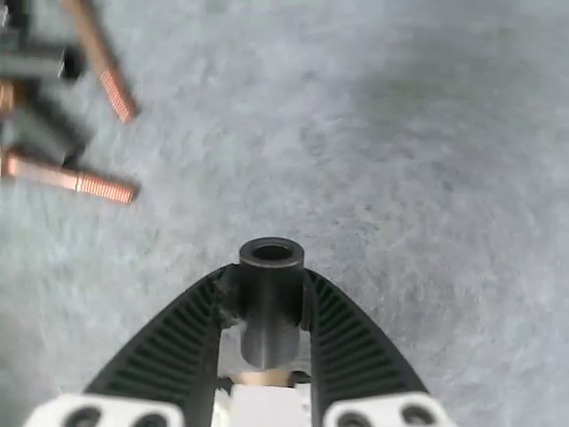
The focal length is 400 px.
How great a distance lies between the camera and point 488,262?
0.810 feet

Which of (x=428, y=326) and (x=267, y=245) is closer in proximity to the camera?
(x=267, y=245)

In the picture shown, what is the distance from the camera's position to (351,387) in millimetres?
84

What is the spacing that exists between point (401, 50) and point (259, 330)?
0.553 feet

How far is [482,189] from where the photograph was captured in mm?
236

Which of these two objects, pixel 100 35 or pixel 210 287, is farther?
pixel 100 35

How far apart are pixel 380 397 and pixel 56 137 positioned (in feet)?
0.680

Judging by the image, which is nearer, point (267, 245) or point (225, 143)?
point (267, 245)

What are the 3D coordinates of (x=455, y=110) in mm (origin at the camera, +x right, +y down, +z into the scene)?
(91, -57, 225)

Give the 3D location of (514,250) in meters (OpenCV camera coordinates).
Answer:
(0.135, 0.022, 0.245)

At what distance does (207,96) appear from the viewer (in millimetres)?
221

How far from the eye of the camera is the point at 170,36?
0.698ft

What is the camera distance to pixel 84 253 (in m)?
0.242

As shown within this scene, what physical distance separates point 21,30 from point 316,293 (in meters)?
0.207

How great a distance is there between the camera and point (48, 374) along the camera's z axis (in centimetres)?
26.0

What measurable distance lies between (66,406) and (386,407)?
58 mm

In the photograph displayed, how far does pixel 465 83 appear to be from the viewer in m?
0.221

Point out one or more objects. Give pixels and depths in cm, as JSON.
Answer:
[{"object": "black sleeve", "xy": [268, 285], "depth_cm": 11.7}]
